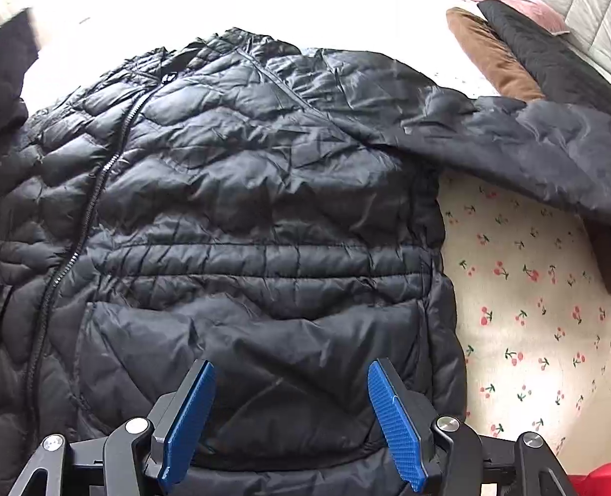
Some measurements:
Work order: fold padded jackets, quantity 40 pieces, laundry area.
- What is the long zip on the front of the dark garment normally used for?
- It is used to fasten the garment closed or open it up.
- depth check: the spot at pixel (171, 58) vs the jacket at (242, 214), which is farther
- the spot at pixel (171, 58)
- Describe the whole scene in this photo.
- A black quilted puffer jacket is spread out on a pale sheet printed with small red cherries. Two gripper fingers with blue ridged pads reach in from the bottom of the view. Brown and dark fabric items lie at the upper right, and a bit of something red shows in the lower right corner.
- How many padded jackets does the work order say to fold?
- 40 pieces
